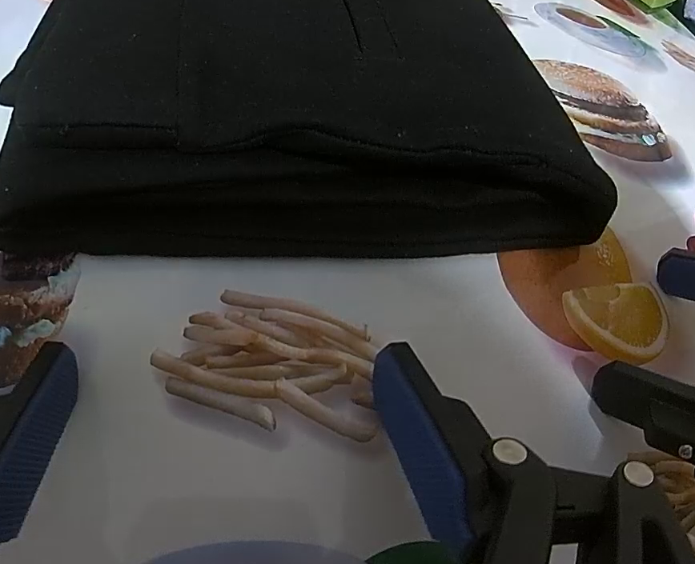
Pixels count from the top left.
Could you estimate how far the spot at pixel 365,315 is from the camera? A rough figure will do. Approximately 140 millimetres.
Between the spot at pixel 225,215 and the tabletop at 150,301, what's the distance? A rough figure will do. approx 32 millimetres
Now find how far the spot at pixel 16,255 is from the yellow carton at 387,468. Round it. I can't spot any yellow carton.
